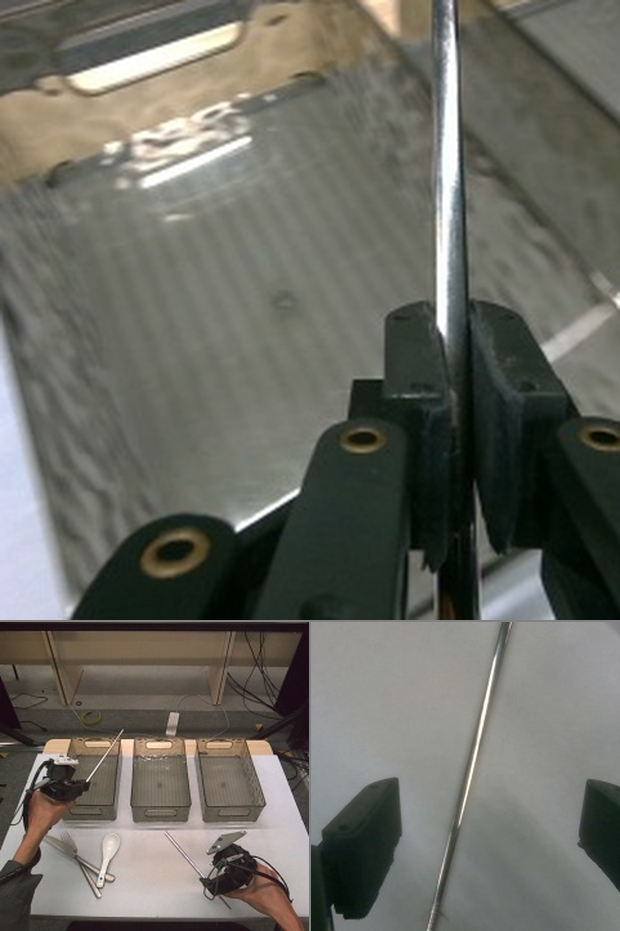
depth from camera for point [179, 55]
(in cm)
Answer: About 29.2 centimetres.
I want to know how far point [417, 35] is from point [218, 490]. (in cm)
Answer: About 23.6 centimetres.
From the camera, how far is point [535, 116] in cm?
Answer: About 21.9 centimetres.
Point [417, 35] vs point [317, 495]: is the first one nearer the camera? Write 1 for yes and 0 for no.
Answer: 0
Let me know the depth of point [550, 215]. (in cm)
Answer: About 23.7 centimetres.
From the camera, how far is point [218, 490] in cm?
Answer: About 21.3 centimetres.
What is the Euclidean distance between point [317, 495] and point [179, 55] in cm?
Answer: About 27.9 centimetres.
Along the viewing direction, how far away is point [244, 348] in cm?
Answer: About 24.0 centimetres.
